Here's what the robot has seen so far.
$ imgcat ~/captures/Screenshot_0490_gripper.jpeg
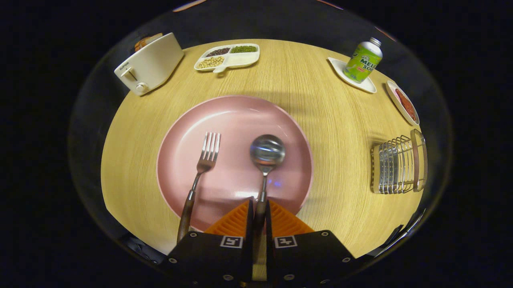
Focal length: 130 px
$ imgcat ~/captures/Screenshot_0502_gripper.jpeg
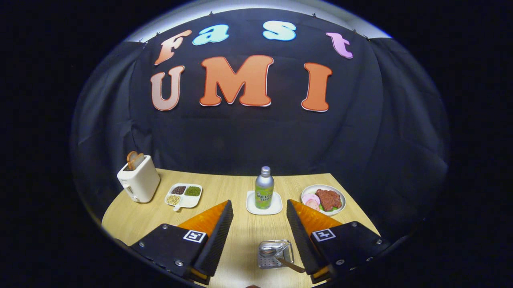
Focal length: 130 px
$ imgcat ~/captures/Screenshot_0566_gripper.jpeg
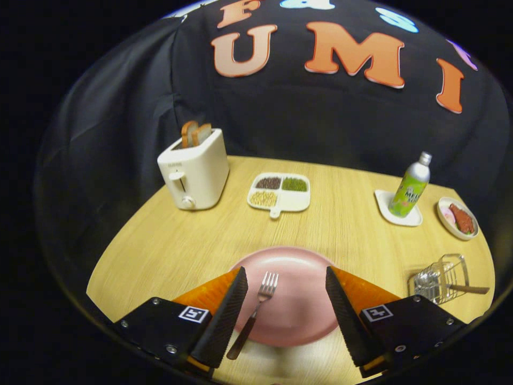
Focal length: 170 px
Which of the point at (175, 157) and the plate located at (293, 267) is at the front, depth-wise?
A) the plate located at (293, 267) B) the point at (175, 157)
A)
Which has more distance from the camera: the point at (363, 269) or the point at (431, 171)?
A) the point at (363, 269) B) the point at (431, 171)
B)
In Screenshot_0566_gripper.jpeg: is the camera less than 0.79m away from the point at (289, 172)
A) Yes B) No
A)
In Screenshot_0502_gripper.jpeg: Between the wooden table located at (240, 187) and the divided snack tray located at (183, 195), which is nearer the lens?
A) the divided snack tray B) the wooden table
A)
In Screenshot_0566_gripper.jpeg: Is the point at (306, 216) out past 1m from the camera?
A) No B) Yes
A)
